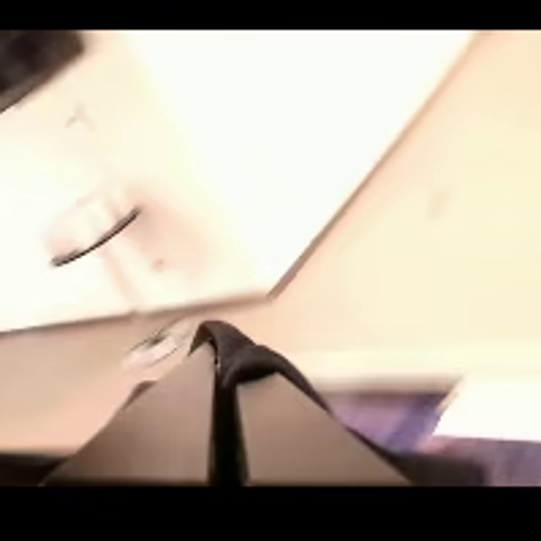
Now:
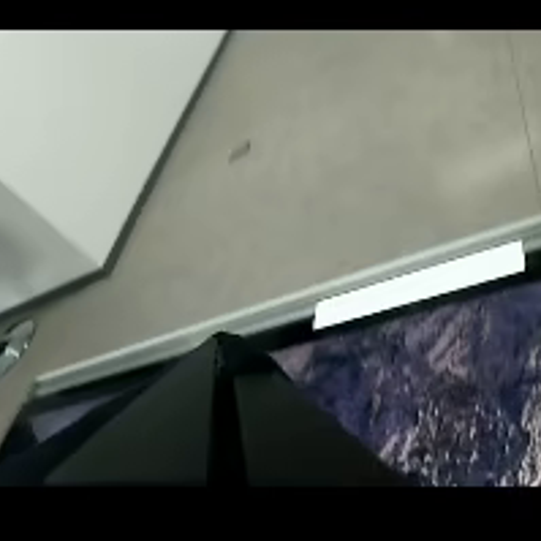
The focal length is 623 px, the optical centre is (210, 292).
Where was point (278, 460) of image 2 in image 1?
on the gripper
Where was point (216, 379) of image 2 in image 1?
on the gripper
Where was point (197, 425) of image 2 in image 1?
on the gripper
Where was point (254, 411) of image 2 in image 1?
on the gripper
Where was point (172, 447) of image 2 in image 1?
on the gripper
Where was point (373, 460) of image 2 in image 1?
on the gripper
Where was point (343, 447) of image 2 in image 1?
on the gripper
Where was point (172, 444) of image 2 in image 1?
on the gripper
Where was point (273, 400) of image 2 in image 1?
on the gripper
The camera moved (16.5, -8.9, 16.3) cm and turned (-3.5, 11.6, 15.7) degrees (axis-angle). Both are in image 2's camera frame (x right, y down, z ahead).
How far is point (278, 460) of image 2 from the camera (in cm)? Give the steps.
Match in image 1: it moves with the camera, so can't triangulate
Depth ≈ 10.1 cm
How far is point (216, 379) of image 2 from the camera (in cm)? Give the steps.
Match in image 1: it moves with the camera, so can't triangulate
Depth ≈ 13.8 cm
